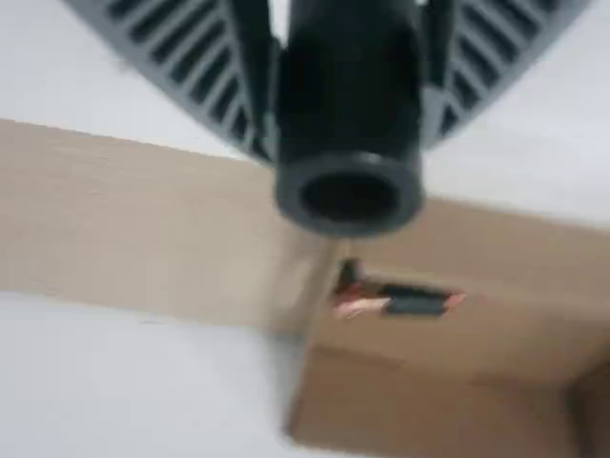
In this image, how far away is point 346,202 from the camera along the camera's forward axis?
0.125 meters

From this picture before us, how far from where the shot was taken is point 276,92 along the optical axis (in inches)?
4.69

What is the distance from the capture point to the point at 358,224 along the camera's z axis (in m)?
0.123

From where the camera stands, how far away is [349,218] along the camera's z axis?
0.407 feet

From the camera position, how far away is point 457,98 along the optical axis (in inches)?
4.20

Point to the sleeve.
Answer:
(350, 125)

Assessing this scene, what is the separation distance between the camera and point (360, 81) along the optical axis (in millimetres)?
108
